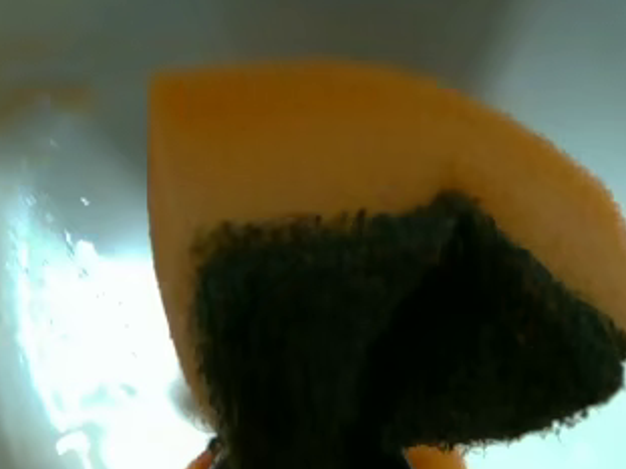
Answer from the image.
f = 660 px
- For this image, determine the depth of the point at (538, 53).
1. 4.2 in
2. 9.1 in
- 1
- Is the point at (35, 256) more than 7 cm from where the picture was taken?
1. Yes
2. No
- 1
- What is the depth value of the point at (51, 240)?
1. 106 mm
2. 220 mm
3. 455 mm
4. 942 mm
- 1
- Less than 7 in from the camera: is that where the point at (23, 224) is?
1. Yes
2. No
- 1
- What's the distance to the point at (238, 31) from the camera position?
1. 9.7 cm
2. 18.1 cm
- 1
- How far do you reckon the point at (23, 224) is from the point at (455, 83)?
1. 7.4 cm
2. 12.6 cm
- 1
